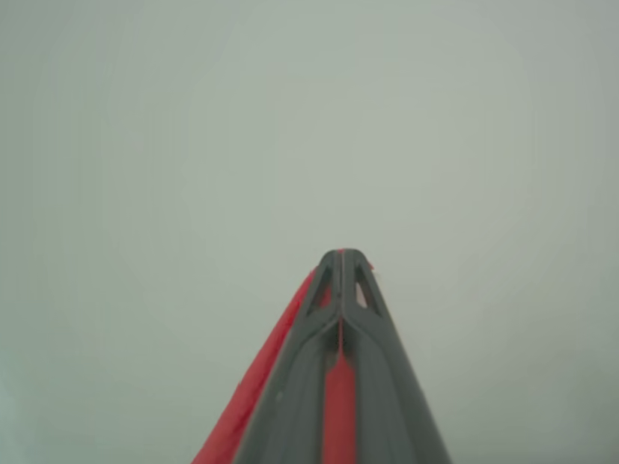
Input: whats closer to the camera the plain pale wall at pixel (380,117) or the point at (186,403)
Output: the plain pale wall at pixel (380,117)
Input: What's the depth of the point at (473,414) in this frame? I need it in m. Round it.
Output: 0.49 m
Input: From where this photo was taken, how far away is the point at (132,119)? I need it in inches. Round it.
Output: 21 in
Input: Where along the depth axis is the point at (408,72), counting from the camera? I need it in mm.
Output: 437 mm
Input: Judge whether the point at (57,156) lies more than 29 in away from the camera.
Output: no
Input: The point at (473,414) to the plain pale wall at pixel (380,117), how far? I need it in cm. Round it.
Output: 43 cm
